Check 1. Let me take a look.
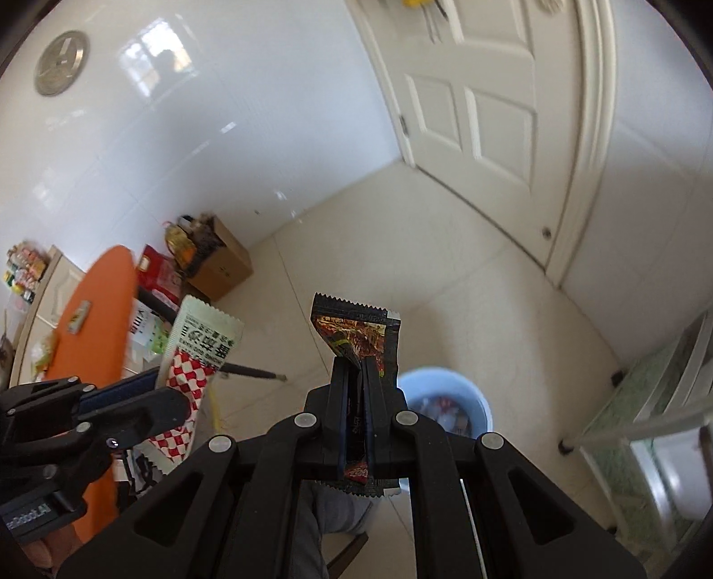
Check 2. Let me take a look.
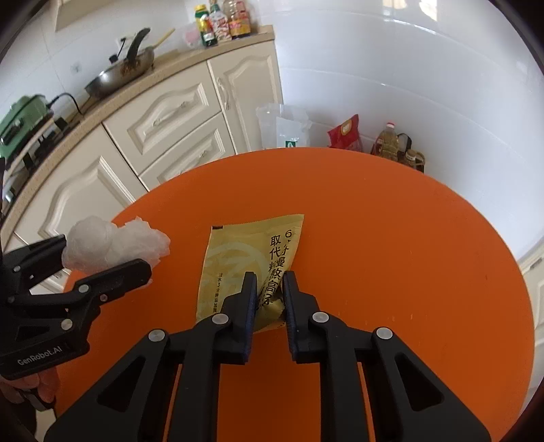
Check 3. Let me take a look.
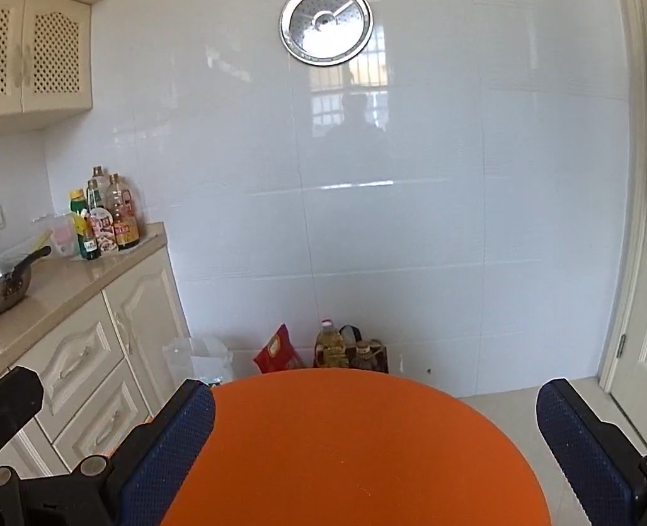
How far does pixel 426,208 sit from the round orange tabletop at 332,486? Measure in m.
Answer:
~1.035 m.
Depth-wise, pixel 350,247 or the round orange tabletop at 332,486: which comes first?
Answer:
The round orange tabletop at 332,486.
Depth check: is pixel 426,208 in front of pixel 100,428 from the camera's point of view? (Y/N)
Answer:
N.
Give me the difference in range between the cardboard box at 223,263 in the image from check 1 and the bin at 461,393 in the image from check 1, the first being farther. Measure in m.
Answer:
~0.560 m.
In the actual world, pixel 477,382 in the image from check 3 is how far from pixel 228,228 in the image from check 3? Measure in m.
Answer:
~1.176 m.
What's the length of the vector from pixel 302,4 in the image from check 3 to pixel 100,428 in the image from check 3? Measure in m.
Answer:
~1.433 m.
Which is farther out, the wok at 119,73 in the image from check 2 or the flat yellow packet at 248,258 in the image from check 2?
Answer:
The wok.
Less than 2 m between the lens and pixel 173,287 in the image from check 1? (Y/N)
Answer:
Y.
